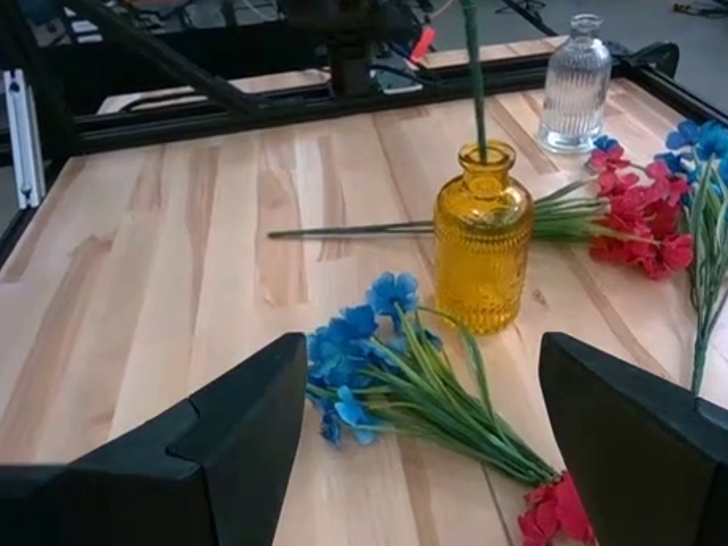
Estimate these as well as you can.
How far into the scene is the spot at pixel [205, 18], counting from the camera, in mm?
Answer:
1597 mm.
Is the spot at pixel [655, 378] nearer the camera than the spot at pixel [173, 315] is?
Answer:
Yes.
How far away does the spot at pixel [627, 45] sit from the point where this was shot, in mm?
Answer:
3009 mm.
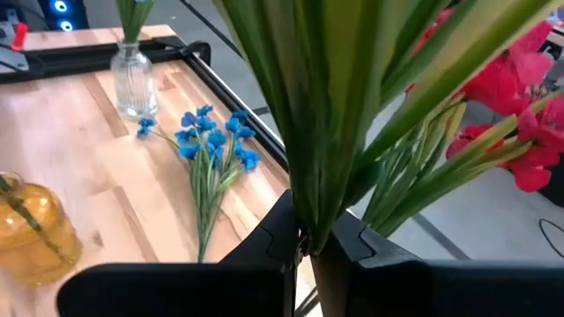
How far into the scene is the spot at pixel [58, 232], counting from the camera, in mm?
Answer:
268 mm.
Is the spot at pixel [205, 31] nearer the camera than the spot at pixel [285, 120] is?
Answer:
No.
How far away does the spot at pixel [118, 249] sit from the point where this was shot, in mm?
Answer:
334 mm.
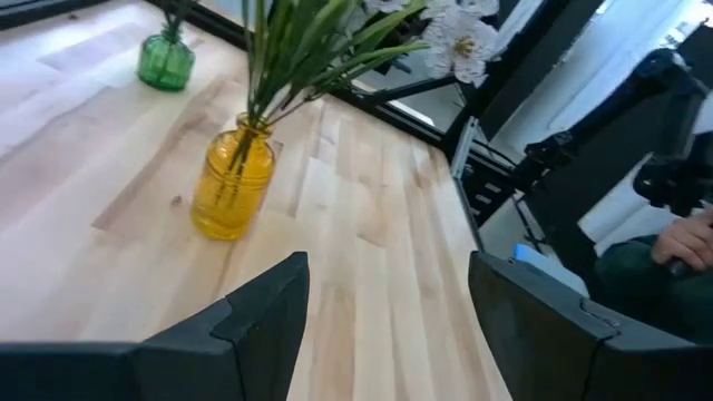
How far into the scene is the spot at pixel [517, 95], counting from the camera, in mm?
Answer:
3682 mm.
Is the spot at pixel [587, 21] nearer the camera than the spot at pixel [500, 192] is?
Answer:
No.
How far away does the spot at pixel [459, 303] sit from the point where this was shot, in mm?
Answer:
491 mm.
